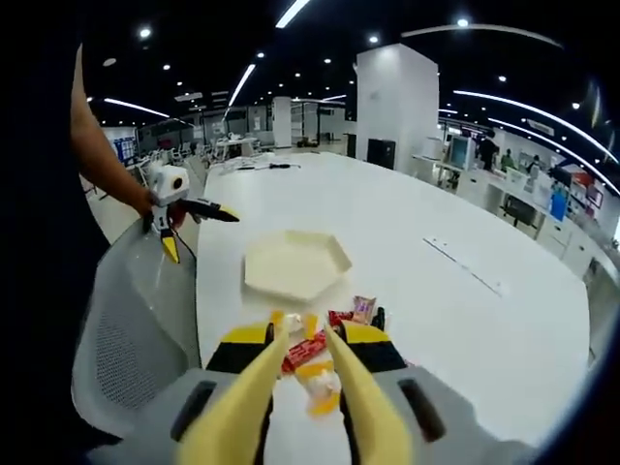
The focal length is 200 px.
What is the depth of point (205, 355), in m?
0.24
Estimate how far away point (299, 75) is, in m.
4.05
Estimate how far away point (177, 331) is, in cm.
26.7
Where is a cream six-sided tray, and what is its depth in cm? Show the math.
Location: (294, 265)
Opposite edges: (245, 260), (347, 270)
Size in the image = √((347 − 245)² + (270 − 260)²) = 102 px
Real size ≈ 20.5 cm
Depth = focal length × real size ÷ size in the image = 200 × 20.5 ÷ 102 = 40.2 cm
